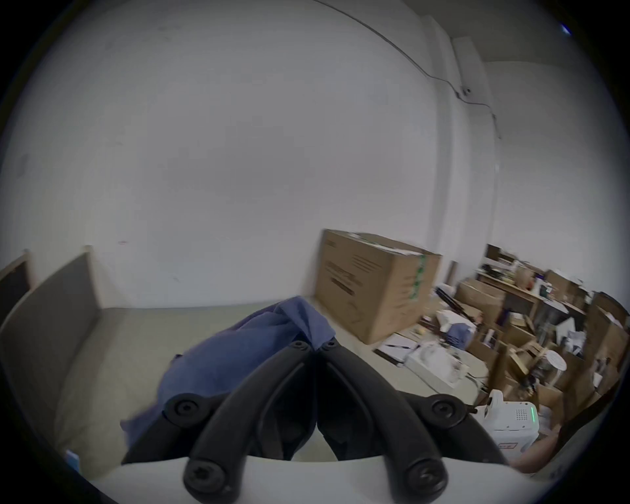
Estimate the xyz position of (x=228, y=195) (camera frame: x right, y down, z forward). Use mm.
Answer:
(-472, -315, 917)

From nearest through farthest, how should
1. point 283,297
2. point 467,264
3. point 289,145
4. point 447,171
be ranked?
point 289,145, point 283,297, point 447,171, point 467,264

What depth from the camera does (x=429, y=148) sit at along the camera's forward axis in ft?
5.318

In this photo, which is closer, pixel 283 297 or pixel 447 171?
pixel 283 297

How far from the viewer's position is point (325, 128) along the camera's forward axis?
3.473 ft

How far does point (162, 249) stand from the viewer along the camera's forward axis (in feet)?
2.609

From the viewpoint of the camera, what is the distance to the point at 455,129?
1578 millimetres

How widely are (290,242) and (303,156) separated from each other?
55.2 centimetres

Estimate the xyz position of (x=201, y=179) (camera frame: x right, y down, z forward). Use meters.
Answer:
(-0.601, -0.386, 0.816)

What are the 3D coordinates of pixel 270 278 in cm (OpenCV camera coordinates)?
(-29.1, 16.4, 117.3)

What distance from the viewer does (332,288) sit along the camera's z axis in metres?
1.153

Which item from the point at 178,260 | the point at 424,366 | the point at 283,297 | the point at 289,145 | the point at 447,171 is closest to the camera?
the point at 424,366

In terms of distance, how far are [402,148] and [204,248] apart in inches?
70.02

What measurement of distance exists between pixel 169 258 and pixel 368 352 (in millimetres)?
1173

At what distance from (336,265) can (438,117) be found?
2313 mm

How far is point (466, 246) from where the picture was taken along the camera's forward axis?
2.242 meters

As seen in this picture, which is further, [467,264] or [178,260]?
[467,264]

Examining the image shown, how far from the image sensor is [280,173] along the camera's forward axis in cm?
102.1

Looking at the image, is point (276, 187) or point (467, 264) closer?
point (276, 187)

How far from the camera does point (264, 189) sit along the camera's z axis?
100.5cm

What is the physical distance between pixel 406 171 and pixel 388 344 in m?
1.496

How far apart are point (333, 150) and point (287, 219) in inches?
22.46

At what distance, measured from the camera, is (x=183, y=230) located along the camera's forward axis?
838 millimetres
